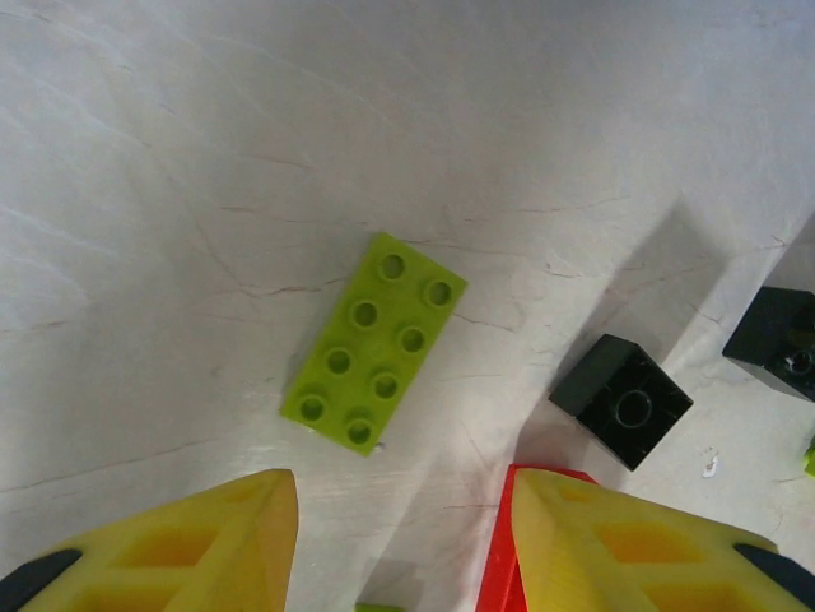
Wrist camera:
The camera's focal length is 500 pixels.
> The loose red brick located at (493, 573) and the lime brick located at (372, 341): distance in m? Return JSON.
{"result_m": 0.100}
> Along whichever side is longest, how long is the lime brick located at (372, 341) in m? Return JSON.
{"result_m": 0.062}
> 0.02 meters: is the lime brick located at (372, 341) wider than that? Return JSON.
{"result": true}
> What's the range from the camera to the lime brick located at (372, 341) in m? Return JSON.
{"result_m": 0.149}
